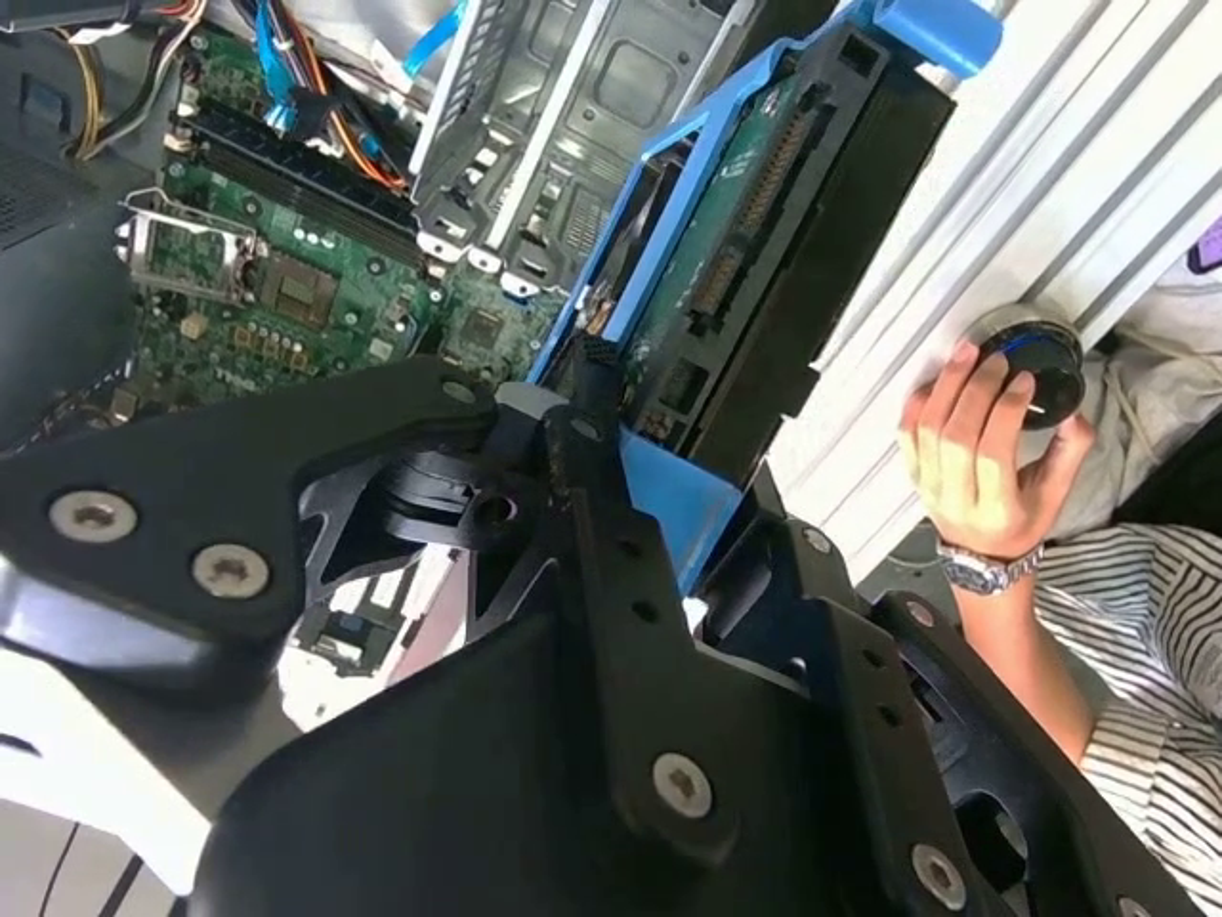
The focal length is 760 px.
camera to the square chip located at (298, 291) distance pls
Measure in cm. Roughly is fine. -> 46 cm
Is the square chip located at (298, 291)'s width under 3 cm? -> Nope
